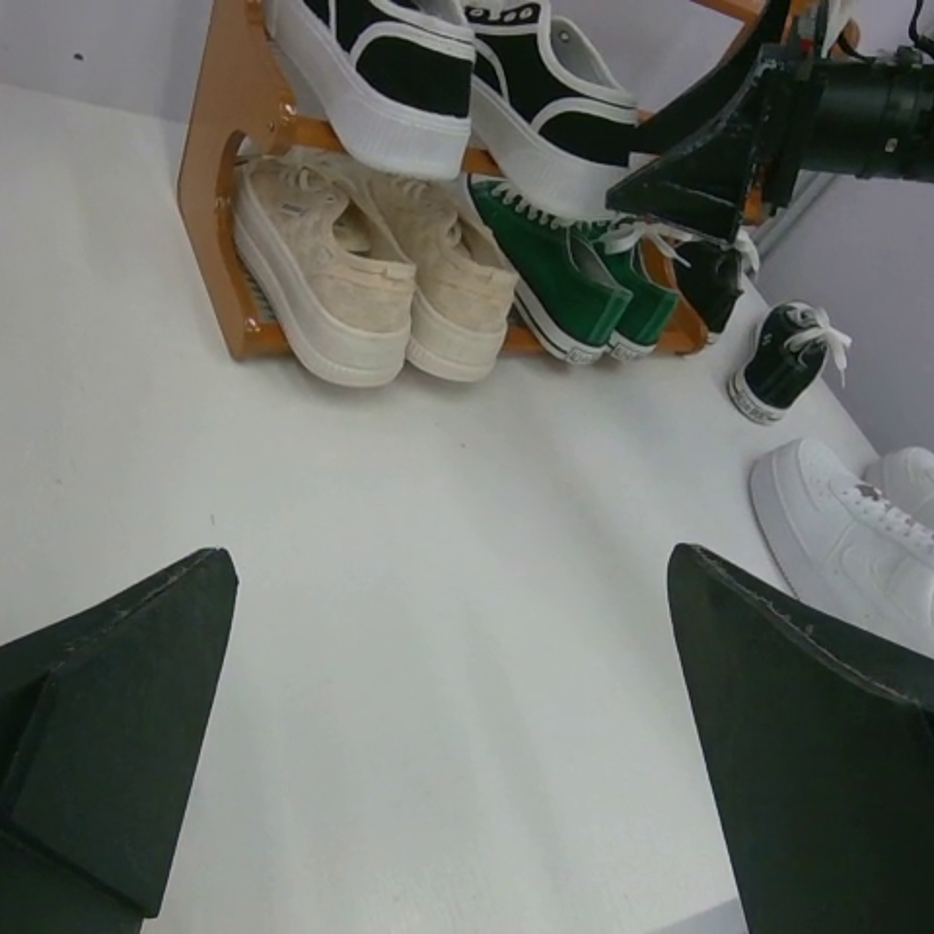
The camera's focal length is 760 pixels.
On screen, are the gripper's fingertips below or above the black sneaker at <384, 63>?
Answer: Below.
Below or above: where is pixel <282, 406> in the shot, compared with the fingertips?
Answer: Above.
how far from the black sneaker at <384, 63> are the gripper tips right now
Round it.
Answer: Approximately 0.37 m.
